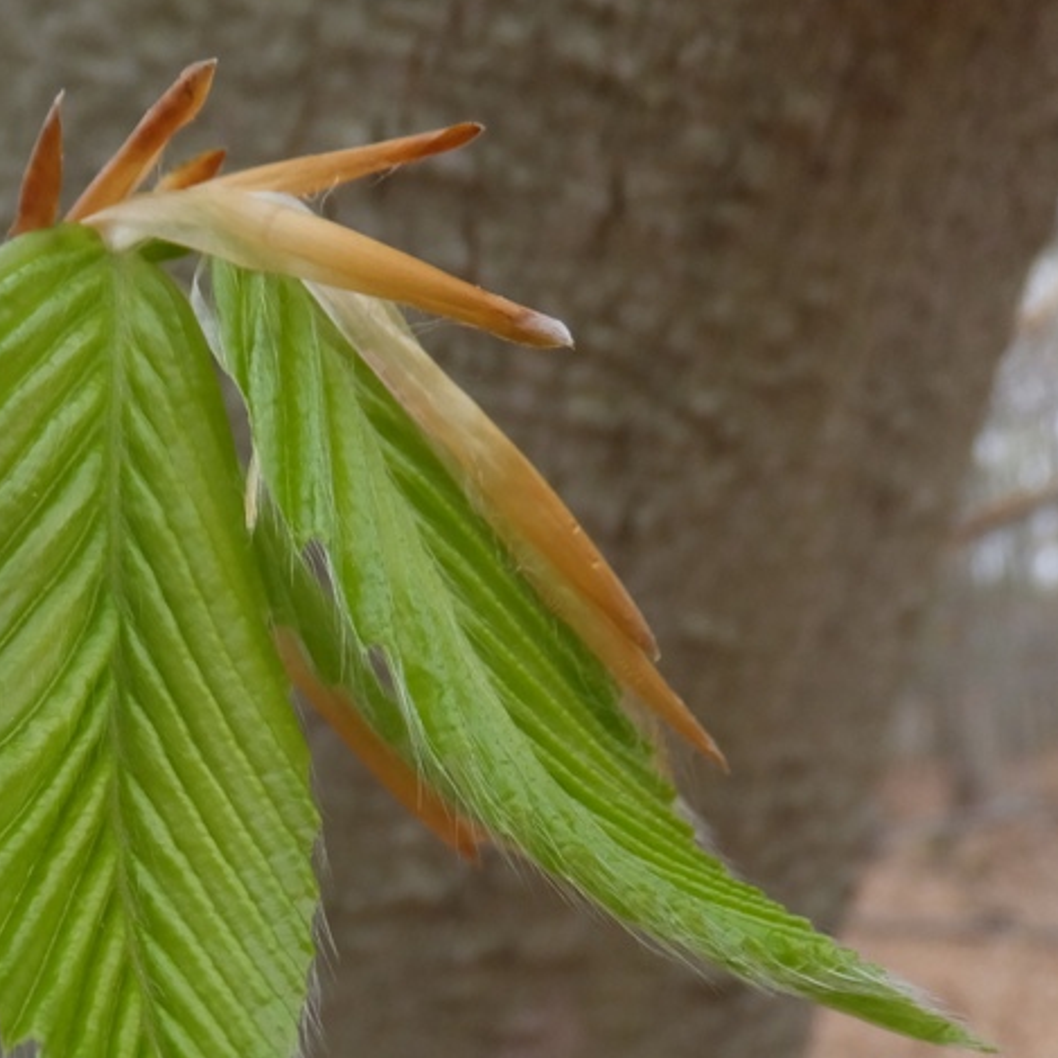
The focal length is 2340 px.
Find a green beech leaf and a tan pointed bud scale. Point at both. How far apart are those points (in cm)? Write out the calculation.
Green beech leaf: pixel (95, 723), depth ≈ 9.6 cm
Tan pointed bud scale: pixel (517, 510), depth ≈ 10.0 cm
Difference in the image plane ≈ 2.0 cm
Depth difference = 10.0 - 9.6 = 0.4 cm
Total distance = sqrt(difference in the image plane^2 + depth difference^2) = sqrt(2.0^2 + 0.4^2) = 2.0 cm
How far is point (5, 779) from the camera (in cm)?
9.3
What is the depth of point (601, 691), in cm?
10.2
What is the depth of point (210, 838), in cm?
9.6
